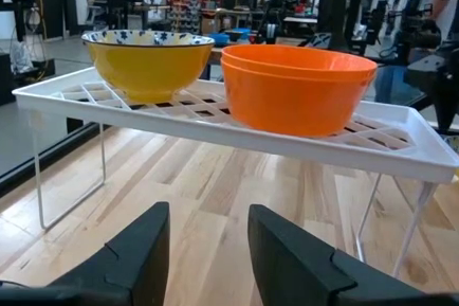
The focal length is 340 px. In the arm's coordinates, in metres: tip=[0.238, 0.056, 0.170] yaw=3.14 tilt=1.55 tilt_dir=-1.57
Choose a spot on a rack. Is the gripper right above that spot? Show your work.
Rack: pixel (212, 128)
Spot straight below the gripper: below the image
Error right in the image ~ 0.010 m
Error up in the image ~ 0.151 m
Image right, in the arm's axes = (cos(yaw), sin(yaw)) = (cos(3.14), sin(3.14)) = (-1.000, 0.002)
Image up, in the arm's axes = (-sin(yaw), cos(yaw)) = (-0.002, -1.000)
Move = error right * image right + error up * image up = 0.010 * (-1.000, 0.002) + 0.151 * (-0.002, -1.000) = (-0.010, -0.151) m
Goal = tip + move = (0.238, 0.056) + (-0.010, -0.151) = (0.228, -0.095) m
Distance to move = sqrt((-0.010)**2 + (-0.151)**2) = 0.151 m
Lined up (within 0.02 m)? 0.151 >= 0.02, so no
